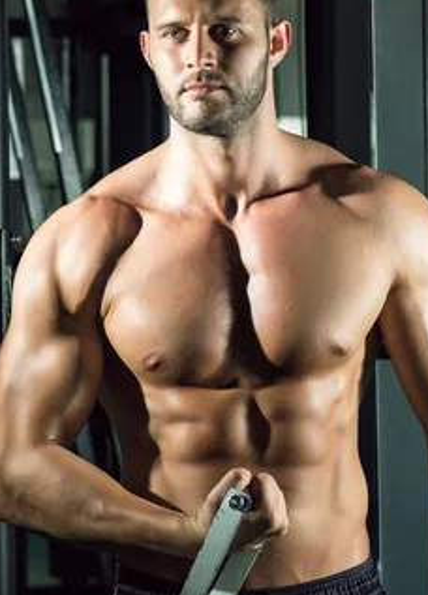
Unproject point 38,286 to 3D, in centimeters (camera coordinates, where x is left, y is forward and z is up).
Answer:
(22, 231, 1)

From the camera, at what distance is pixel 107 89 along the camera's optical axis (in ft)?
15.4

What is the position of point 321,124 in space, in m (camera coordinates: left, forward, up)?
(-0.17, 2.88, 0.27)

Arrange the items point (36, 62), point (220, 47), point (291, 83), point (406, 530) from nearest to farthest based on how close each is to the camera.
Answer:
point (220, 47) < point (406, 530) < point (36, 62) < point (291, 83)

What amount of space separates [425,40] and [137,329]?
84 cm

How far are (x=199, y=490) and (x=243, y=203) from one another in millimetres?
369

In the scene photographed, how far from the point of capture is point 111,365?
2.34 meters

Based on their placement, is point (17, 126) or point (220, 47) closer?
point (220, 47)

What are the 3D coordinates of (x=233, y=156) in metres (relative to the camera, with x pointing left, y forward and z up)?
(-0.03, 2.33, 0.18)

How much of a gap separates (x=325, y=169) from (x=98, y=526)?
560 millimetres

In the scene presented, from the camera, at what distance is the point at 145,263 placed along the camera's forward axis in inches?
90.3

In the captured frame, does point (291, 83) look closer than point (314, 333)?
No

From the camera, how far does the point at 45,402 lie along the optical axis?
229cm

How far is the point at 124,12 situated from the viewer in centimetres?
430

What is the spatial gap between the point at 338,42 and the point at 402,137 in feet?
1.19

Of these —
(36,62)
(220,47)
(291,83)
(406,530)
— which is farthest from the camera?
(291,83)

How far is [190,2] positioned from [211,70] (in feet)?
0.29

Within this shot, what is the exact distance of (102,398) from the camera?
7.78ft

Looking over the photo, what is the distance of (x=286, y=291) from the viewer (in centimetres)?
227

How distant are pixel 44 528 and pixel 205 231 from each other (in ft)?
1.39

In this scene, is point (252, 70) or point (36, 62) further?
point (36, 62)

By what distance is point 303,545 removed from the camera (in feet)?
7.50

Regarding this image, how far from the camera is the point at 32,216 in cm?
440
